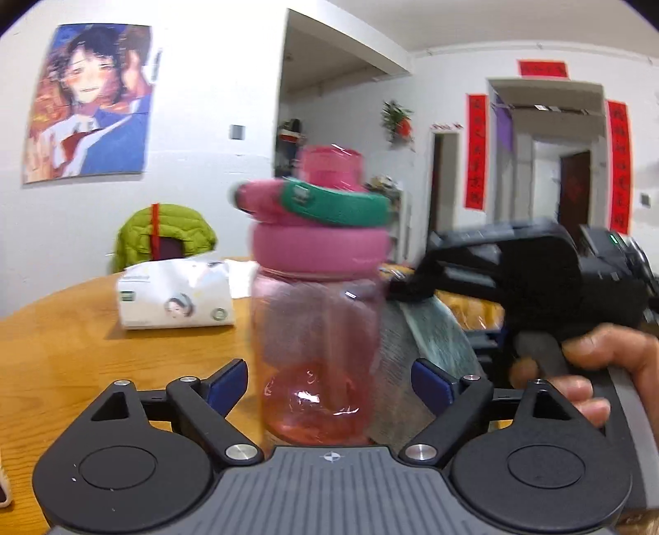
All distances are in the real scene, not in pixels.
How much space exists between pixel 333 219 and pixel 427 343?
9.7cm

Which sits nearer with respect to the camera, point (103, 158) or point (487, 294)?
point (487, 294)

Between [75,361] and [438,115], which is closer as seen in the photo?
[75,361]

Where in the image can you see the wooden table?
(61, 350)

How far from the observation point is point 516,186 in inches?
121.59

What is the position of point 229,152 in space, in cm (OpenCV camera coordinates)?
(-59.3, -77.9, 156.1)

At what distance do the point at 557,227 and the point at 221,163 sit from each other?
5.717ft

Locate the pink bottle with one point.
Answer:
(317, 329)

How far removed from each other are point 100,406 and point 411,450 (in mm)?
88

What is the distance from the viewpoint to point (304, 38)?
216.8 cm

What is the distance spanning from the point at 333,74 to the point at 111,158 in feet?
9.600

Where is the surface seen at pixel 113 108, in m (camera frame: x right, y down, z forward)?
(-1.067, -0.873, 1.004)

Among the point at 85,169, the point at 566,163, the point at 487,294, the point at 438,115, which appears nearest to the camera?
the point at 487,294

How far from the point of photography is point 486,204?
7.731 feet

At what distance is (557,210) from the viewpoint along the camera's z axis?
3.074 meters

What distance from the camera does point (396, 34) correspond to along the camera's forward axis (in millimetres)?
2128

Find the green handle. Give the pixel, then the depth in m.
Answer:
[334,204], 0.118 m

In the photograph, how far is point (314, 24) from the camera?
5.655 feet

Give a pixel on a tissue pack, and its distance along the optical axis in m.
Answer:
[177,300], 0.339 m

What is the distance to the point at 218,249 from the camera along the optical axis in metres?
1.658

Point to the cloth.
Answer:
(428, 350)

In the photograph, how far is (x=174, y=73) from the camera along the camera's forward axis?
3.803 ft
